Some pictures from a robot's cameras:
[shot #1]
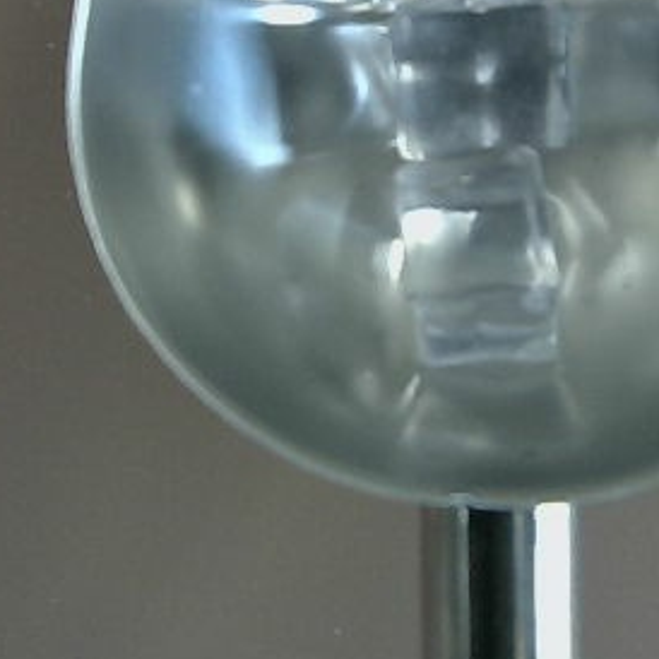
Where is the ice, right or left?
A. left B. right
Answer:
B
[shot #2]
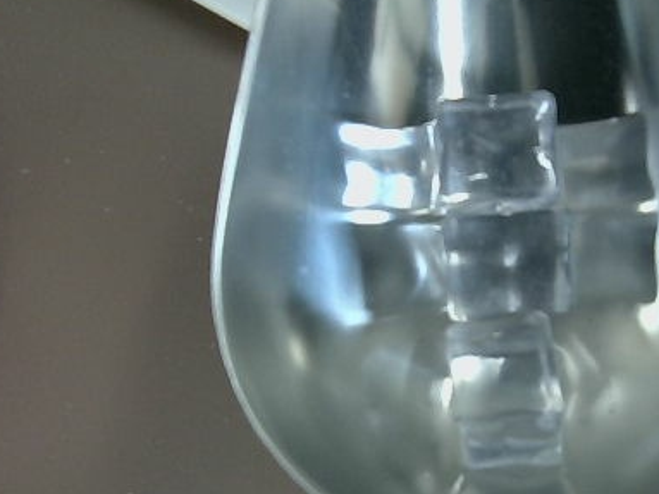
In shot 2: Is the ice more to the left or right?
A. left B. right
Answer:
B
